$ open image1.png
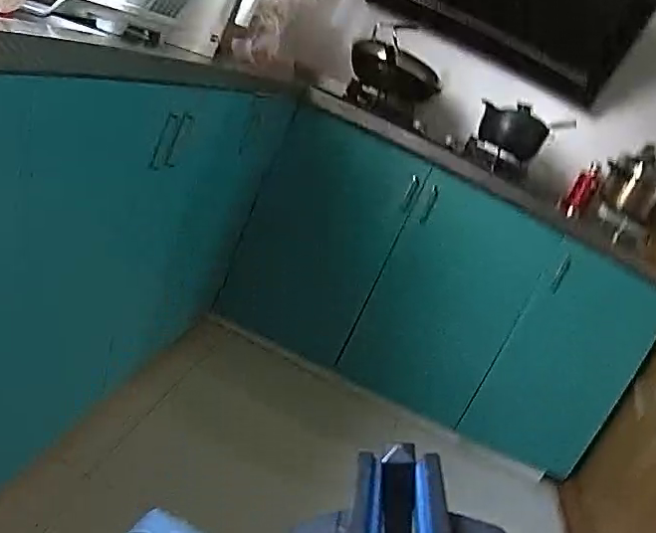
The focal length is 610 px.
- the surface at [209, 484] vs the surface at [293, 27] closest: surface at [209, 484]
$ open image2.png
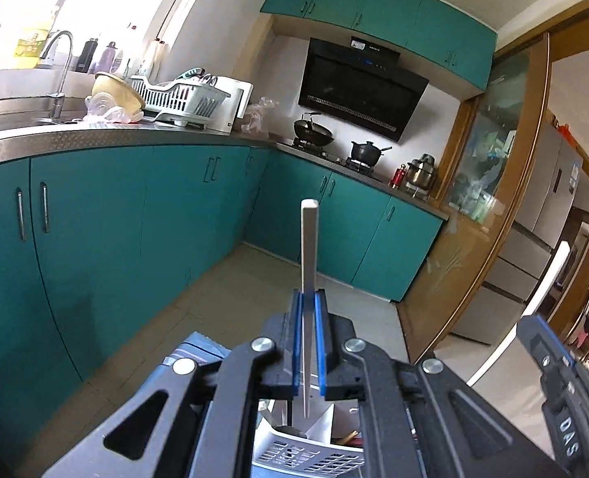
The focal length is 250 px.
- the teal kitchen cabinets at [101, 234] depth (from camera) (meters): 0.5
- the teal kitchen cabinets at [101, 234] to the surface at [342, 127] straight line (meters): 1.9
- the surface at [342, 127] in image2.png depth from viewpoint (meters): 1.9
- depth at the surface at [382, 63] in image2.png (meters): 1.4
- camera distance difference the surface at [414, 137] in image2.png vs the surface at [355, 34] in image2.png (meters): 0.5
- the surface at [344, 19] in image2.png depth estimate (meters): 1.2
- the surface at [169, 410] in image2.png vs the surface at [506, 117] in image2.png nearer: surface at [169, 410] in image2.png
